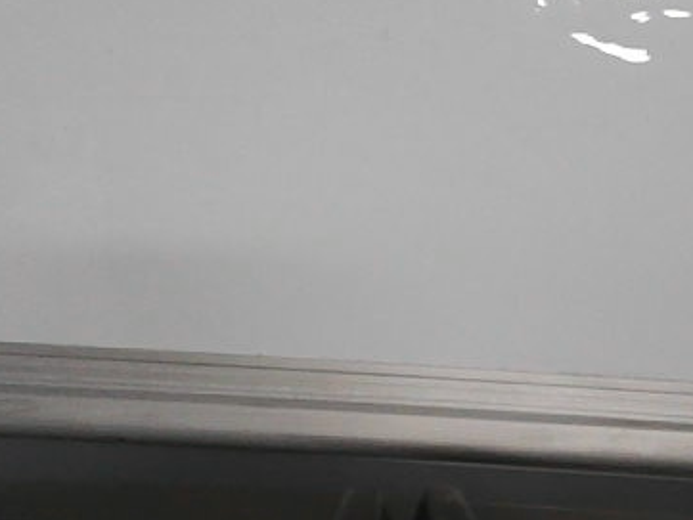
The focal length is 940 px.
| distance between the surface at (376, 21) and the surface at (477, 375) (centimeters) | 8.2 |
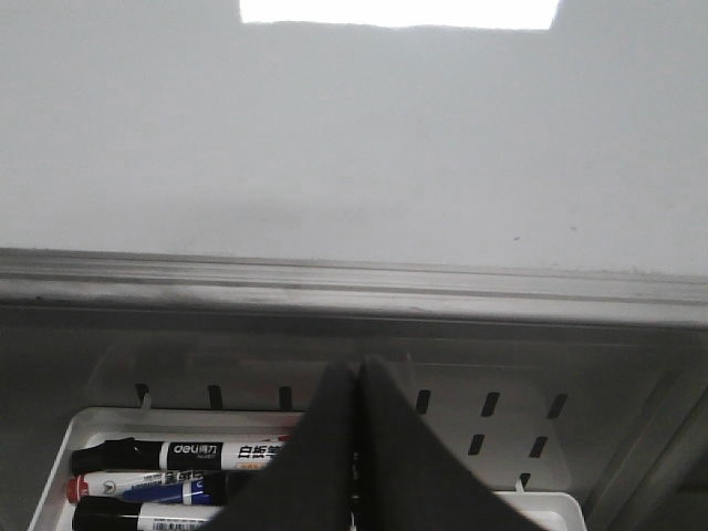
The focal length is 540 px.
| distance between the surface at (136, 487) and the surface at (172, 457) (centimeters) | 2.3 |
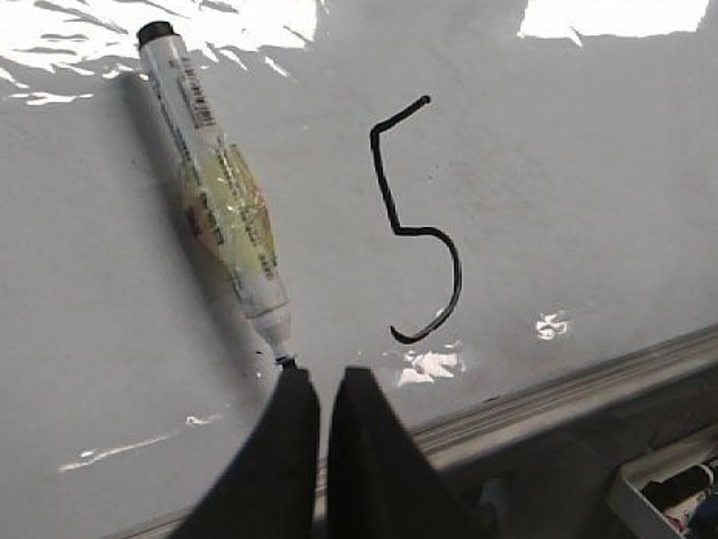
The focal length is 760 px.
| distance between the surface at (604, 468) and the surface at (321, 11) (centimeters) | 35.0 |
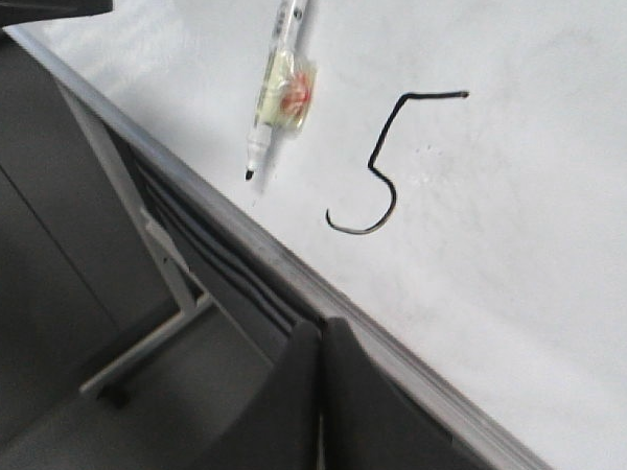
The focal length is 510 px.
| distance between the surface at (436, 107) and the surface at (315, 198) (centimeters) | 9.8 |
